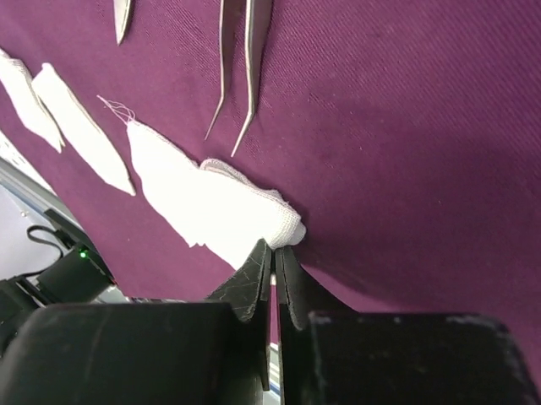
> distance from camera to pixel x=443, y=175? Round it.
The estimated depth of pixel x=443, y=175 from the camera is 8 cm.
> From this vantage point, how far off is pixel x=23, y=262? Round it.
From the lens, pixel x=23, y=262 is about 64 cm away.
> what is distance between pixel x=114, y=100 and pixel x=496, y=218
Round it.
The Euclidean distance from pixel x=114, y=100 to pixel x=496, y=218 measures 15 cm.
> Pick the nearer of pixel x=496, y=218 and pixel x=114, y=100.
Checking pixel x=496, y=218 against pixel x=114, y=100, the one with less depth is pixel x=496, y=218.
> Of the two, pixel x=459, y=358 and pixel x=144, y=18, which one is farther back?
In this photo, of pixel x=459, y=358 and pixel x=144, y=18, the more distant one is pixel x=144, y=18.
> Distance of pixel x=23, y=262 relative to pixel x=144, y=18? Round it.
The distance from pixel x=144, y=18 to pixel x=23, y=262 is 72 cm.
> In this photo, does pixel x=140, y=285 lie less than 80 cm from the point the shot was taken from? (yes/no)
Yes
